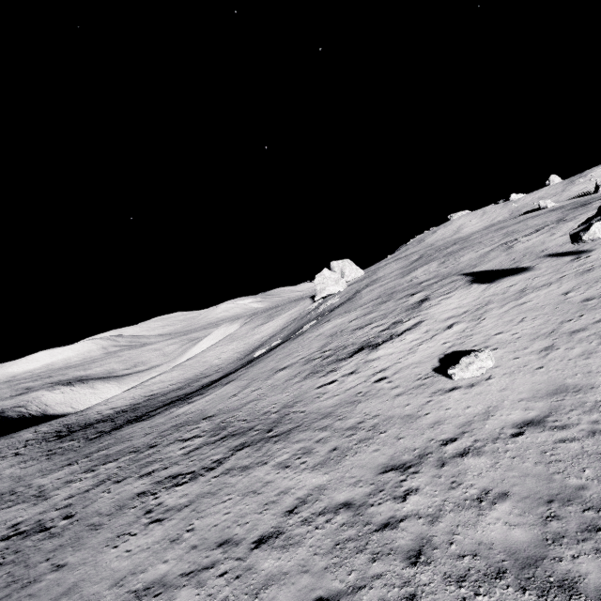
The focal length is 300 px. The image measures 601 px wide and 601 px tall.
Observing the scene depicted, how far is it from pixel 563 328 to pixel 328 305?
3856cm

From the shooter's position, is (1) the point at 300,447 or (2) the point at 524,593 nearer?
(2) the point at 524,593

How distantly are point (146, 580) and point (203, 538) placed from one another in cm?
175

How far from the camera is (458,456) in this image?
28.8 feet

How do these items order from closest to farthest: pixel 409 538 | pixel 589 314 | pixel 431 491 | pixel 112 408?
pixel 409 538
pixel 431 491
pixel 589 314
pixel 112 408

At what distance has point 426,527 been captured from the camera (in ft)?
23.6

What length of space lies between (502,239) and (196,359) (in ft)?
204

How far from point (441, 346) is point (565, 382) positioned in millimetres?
6334

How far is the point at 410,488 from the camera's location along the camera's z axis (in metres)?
8.42

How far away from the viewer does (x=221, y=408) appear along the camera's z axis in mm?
22641

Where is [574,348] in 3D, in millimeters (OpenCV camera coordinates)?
(10134, 1790, 11125)

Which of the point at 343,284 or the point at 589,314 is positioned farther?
the point at 343,284

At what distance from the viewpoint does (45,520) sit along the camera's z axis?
15.7 meters

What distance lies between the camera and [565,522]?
20.0 feet

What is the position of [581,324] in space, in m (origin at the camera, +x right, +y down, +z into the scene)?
(11.54, 0.98, 12.33)

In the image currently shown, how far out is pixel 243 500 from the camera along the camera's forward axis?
430 inches

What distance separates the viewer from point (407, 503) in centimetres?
802

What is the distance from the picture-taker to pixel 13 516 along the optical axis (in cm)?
1783

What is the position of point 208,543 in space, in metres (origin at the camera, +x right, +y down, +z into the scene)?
(-2.93, 7.69, 9.52)

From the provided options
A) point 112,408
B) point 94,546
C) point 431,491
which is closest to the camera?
point 431,491

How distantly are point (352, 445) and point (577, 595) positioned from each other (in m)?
6.91

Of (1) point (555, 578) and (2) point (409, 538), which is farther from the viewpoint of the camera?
(2) point (409, 538)

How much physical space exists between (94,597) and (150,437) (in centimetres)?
1524
